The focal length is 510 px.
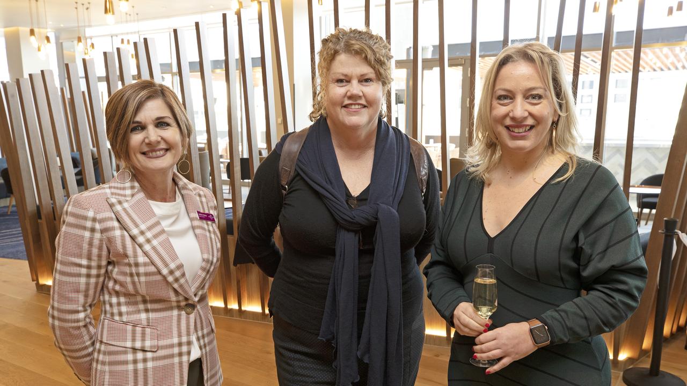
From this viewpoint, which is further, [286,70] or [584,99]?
[584,99]

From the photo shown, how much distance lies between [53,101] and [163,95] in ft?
12.9

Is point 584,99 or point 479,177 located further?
point 584,99

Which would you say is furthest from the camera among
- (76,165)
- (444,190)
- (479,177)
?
(76,165)

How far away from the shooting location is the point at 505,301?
1.51 metres

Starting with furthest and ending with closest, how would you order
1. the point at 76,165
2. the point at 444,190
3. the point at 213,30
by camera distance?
1. the point at 213,30
2. the point at 76,165
3. the point at 444,190

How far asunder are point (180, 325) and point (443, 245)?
932 mm

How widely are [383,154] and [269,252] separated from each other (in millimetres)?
676

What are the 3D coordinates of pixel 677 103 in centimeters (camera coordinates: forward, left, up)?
(873, -570, 153)

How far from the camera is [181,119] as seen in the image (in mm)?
1789

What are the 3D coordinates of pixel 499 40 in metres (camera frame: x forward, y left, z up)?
(9.07, -2.77, 2.71)

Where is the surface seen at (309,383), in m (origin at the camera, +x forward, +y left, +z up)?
(1.79, 0.12, -0.67)

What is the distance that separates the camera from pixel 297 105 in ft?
25.9

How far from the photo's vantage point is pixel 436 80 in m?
8.56

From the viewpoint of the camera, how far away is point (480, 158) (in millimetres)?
1721

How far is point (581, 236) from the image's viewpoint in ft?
4.67

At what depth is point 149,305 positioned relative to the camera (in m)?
1.70

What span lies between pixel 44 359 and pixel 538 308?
388 centimetres

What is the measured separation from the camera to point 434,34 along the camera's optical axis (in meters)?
9.59

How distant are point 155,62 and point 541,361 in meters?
3.94

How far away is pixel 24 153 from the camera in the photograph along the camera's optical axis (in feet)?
17.1

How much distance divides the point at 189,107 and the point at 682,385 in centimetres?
417
